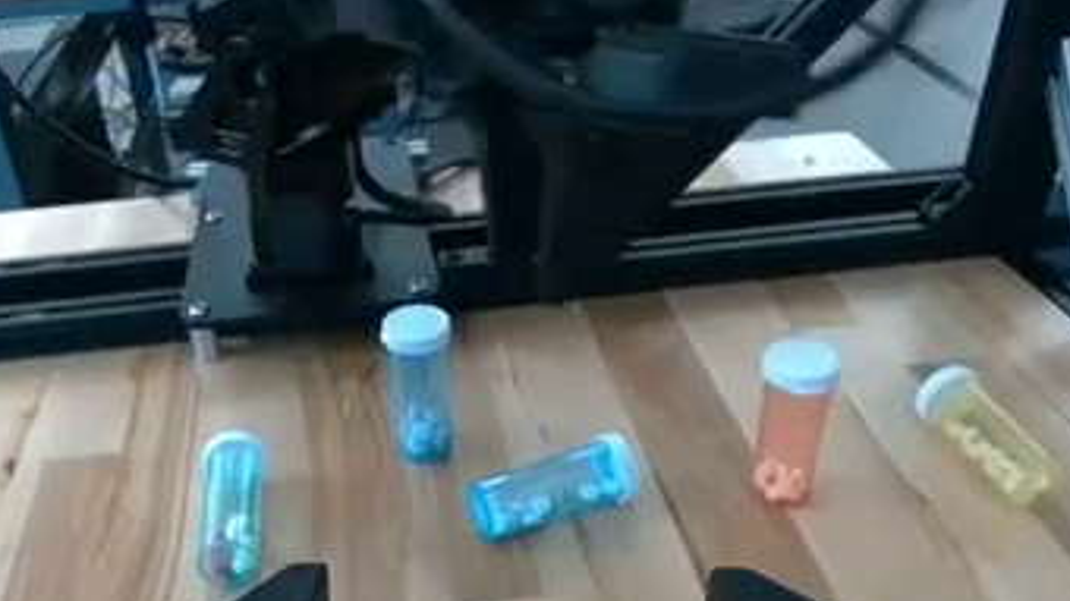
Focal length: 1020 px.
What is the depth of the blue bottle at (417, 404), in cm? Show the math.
Real size ≈ 6.5 cm
Edge pixels: (414, 306), (419, 460)
Size in pixels = √((419 − 414)² + (460 − 306)²) = 154 px
Distance = focal length × real size / size in pixels = 1020 × 6.5 / 154 = 43.1 cm
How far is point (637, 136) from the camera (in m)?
0.46
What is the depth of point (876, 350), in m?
0.47
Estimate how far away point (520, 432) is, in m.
0.43
